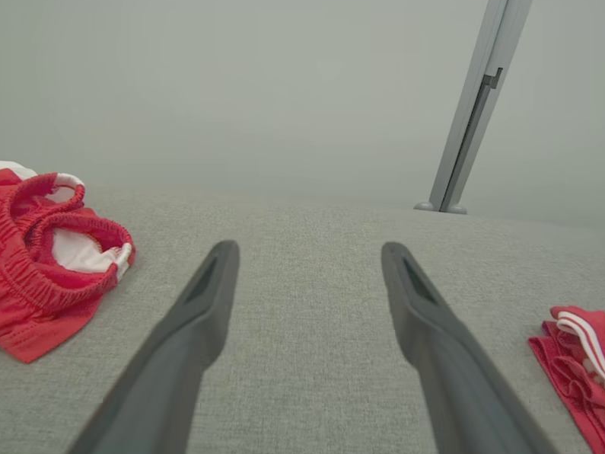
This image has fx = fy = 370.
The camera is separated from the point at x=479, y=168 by 27.8in.
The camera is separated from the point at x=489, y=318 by 10.6in.
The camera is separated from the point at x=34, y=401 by 7.9in.
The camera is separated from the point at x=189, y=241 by 13.2in.
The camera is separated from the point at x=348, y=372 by 8.8in.
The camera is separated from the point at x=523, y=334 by 10.2in.
